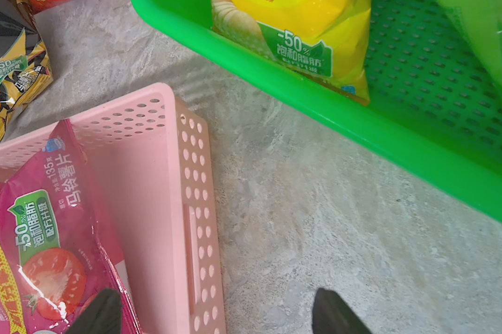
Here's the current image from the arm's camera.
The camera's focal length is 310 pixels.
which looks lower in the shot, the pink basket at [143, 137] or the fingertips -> the fingertips
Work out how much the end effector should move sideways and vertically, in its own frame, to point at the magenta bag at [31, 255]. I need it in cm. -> left by 15.8, then down by 12.5
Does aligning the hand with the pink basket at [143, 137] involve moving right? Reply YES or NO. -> NO
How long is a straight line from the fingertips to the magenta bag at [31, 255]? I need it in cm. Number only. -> 23.8
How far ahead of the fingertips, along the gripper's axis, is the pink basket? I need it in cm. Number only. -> 24.1
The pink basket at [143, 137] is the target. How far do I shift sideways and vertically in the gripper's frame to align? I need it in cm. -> left by 8.4, then down by 8.2
